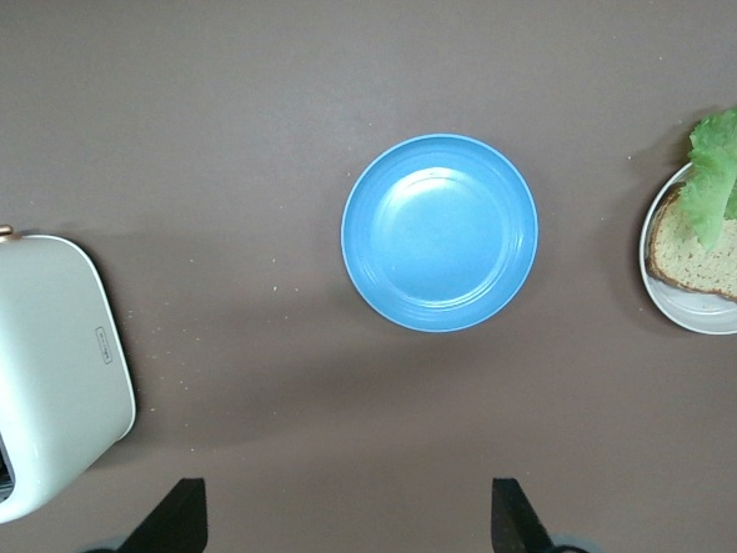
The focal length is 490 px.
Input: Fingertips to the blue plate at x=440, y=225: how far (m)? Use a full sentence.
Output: The blue plate is located 0.373 metres from the end effector's fingertips.
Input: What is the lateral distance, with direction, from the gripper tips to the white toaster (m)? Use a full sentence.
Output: The lateral shift required before the jaws line up with the white toaster is 0.260 metres left.
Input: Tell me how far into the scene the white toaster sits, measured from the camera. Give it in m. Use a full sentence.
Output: The camera is separated from the white toaster by 0.399 metres.
